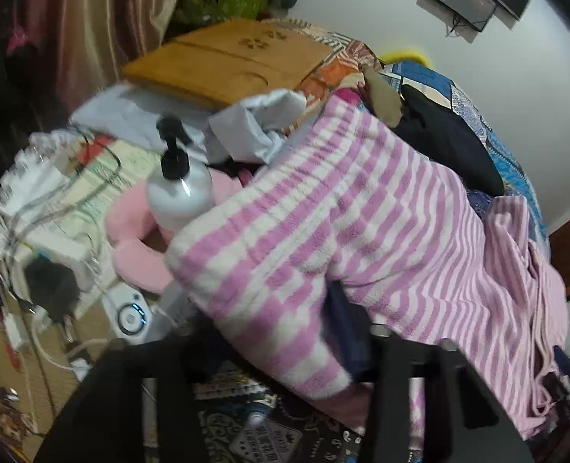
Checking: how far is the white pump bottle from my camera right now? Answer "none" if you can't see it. 19.7 centimetres
